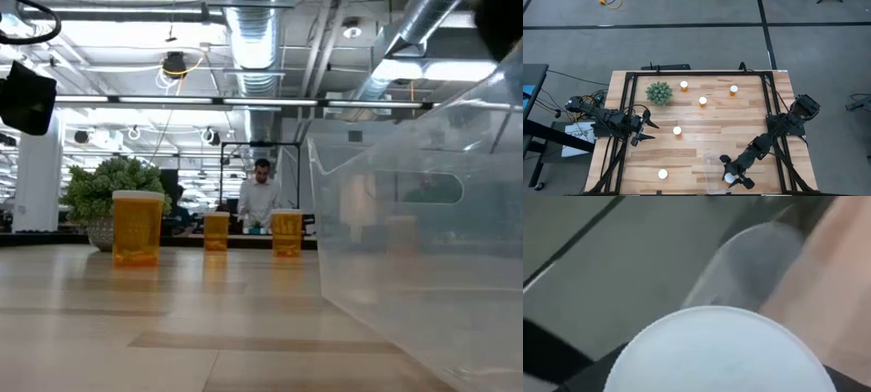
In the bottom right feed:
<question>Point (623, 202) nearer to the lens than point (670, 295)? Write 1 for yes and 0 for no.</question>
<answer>0</answer>
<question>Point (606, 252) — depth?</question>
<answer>173 centimeters</answer>
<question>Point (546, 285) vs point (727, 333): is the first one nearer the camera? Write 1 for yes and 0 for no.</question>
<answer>0</answer>
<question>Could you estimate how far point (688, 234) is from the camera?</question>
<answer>165 centimeters</answer>
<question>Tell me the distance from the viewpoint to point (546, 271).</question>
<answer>176 centimeters</answer>
